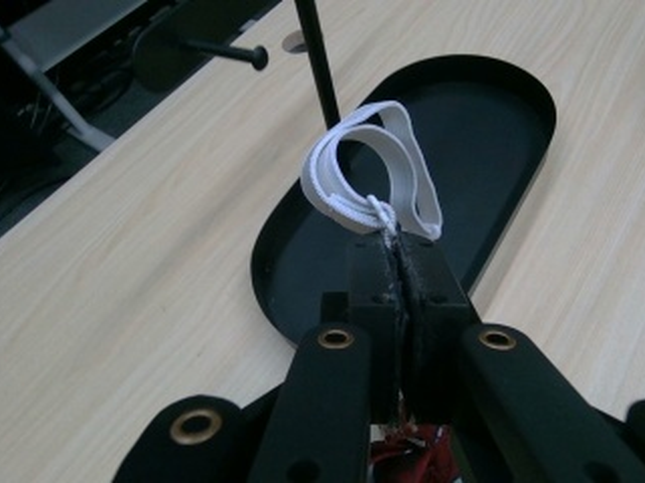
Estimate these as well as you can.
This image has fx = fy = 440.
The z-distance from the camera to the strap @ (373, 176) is 365 millimeters.
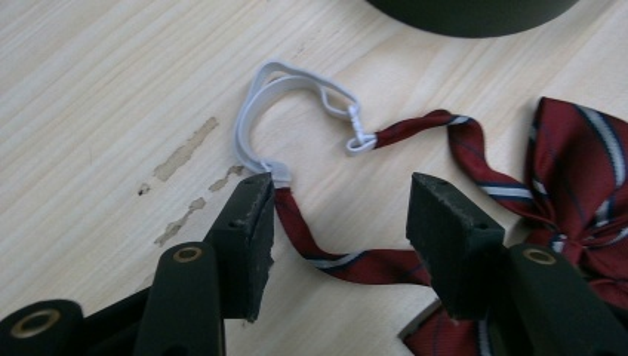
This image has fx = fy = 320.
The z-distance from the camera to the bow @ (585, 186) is 125 millimeters.
